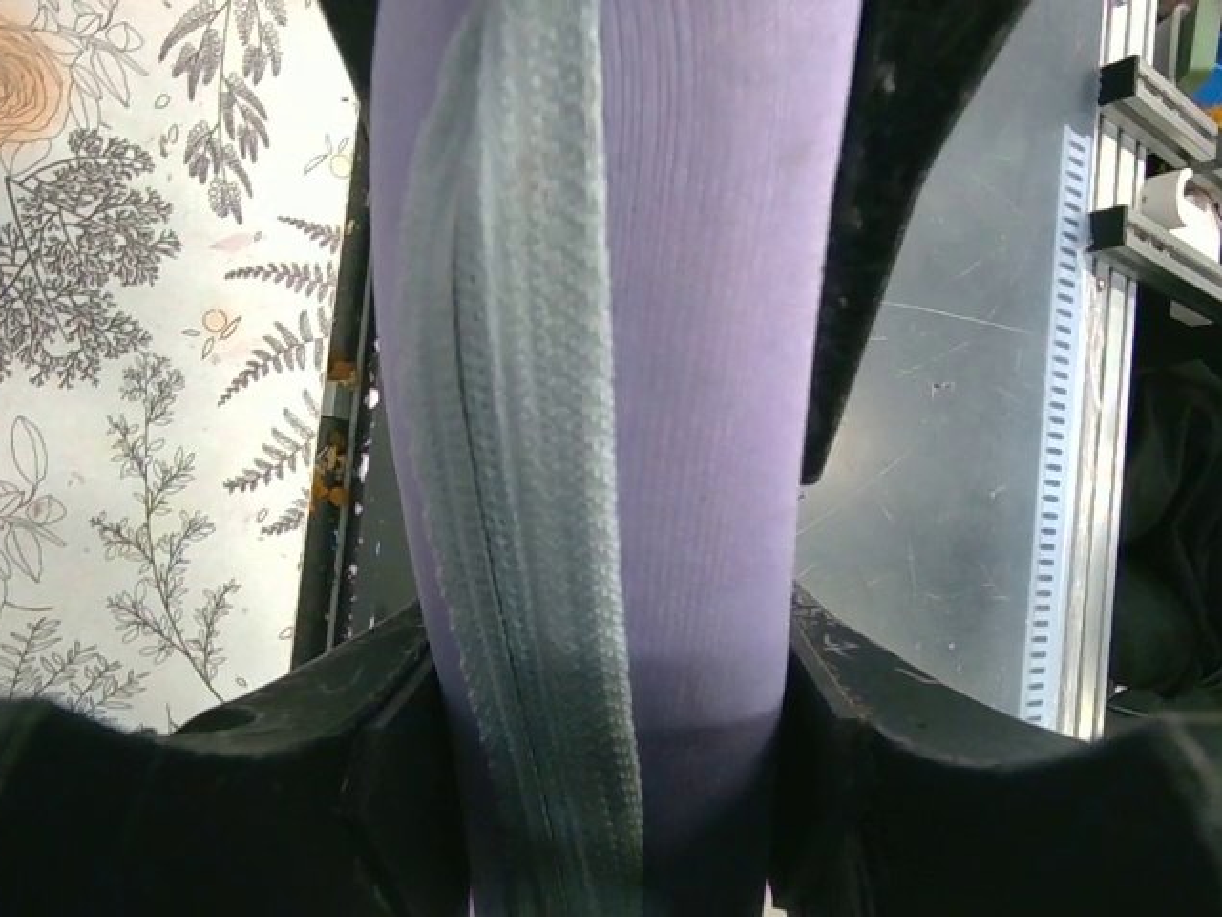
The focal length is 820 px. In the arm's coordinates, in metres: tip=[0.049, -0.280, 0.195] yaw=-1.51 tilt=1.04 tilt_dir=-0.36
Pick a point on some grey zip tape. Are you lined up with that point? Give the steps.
Grey zip tape: pixel (501, 333)
Going straight down, the gripper lands at: (340, 530)
Offset right in the picture ≈ -0.058 m (measured parallel to the ground, though from here the point appears right of the landing spot)
Offset up in the picture ≈ 0.026 m
Picture right, in the arm's axes = (cos(yaw), sin(yaw)) = (cos(-1.51), sin(-1.51)) = (0.061, -0.998)
Picture up, in the arm's axes = (-sin(yaw), cos(yaw)) = (0.998, 0.061)
Move = offset right · picture right + offset up · picture up = -0.058 · (0.061, -0.998) + 0.026 · (0.998, 0.061) = (0.022, 0.059) m
New position = tip + move = (0.049, -0.280) + (0.022, 0.059) = (0.071, -0.221) m
Length of the move = √(0.022² + 0.059²) = 0.063 m
Lined up (within 0.02 m)? 0.063 ≥ 0.02, so no
